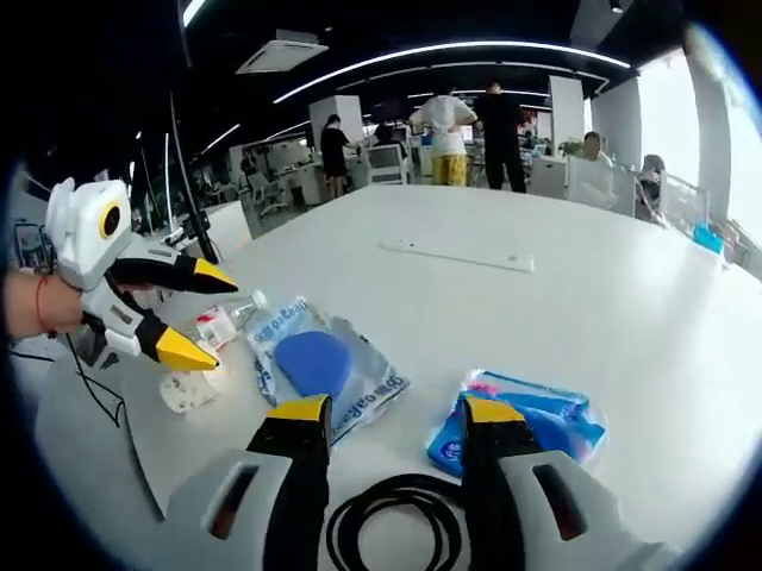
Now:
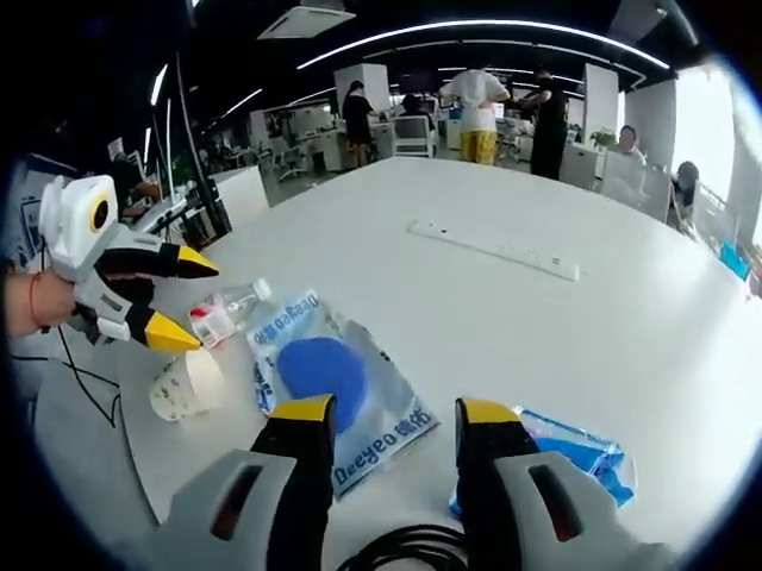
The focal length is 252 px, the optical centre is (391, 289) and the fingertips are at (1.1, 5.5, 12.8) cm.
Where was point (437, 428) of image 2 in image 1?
[409, 387]
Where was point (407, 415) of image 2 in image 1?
[384, 381]
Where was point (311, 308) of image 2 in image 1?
[301, 310]
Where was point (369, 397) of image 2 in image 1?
[352, 371]
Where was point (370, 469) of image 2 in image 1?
[355, 422]
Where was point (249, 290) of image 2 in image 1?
[248, 301]
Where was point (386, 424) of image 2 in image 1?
[367, 388]
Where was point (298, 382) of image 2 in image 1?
[293, 368]
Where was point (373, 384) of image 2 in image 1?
[355, 361]
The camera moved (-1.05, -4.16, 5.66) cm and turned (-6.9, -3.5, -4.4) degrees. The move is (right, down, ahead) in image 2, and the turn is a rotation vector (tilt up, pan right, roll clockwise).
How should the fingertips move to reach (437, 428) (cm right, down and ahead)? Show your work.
Match in image 1: (409, 387)
Lens distortion: too large to triangulate
Depth by eye ≈ 18.2 cm
Right of the camera ≈ 3.7 cm
Down from the camera ≈ 11.4 cm
From the fingertips = (right, down, depth) − fingertips = (3.7, 11.4, 18.2) − (1.1, 5.5, 12.8) = (2.6, 5.9, 5.4) cm
Between the fingers? no
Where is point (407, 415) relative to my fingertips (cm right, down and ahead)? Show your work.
Match in image 1: (384, 381)
Lens distortion: too large to triangulate
Depth by eye ≈ 18.1 cm
Right of the camera ≈ 1.3 cm
Down from the camera ≈ 10.0 cm
From the fingertips = (right, down, depth) − fingertips = (1.3, 10.0, 18.1) − (1.1, 5.5, 12.8) = (0.2, 4.5, 5.3) cm
Between the fingers? no
